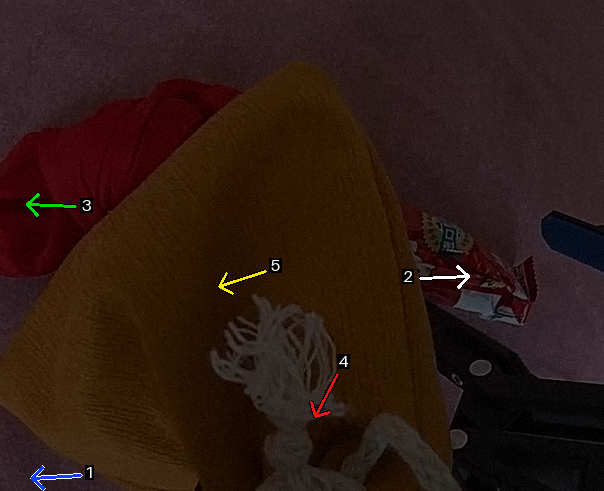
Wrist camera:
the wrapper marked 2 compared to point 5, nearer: point 5
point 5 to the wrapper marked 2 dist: 13.6 cm
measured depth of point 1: 18.5 cm
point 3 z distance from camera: 18.2 cm
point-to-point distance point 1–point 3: 10.9 cm
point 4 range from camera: 9.7 cm
